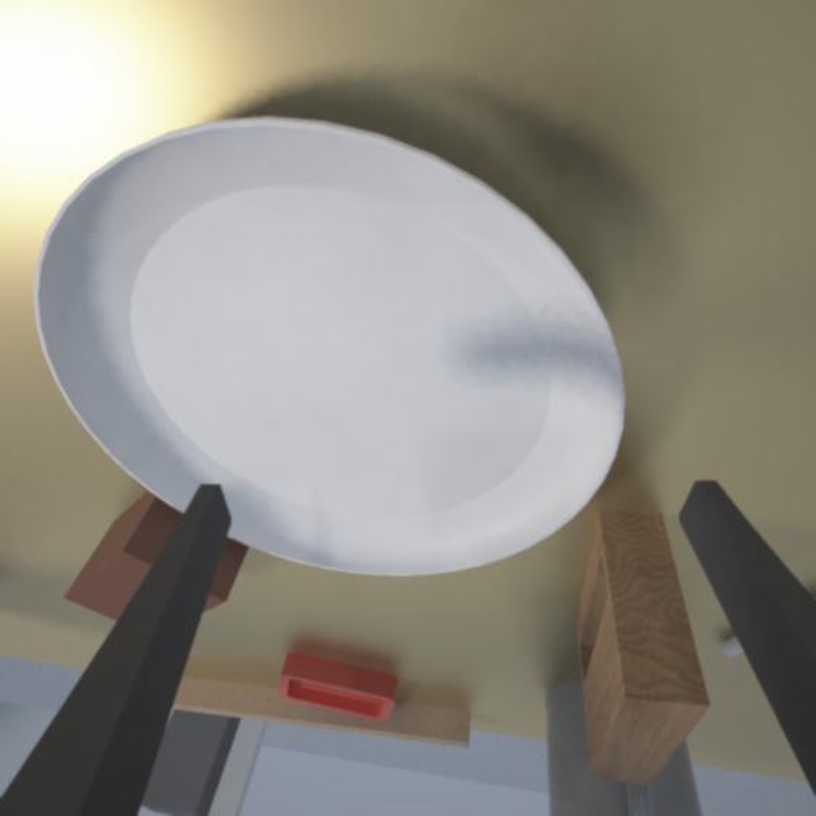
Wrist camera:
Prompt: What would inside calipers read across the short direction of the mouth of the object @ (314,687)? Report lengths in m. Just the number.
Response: 0.039

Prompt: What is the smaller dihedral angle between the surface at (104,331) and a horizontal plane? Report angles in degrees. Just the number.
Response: 27

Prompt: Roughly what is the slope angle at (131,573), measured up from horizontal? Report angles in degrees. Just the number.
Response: 0

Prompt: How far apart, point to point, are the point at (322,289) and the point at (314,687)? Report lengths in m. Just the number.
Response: 0.316

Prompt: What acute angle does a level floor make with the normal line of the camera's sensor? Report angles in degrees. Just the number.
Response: 46

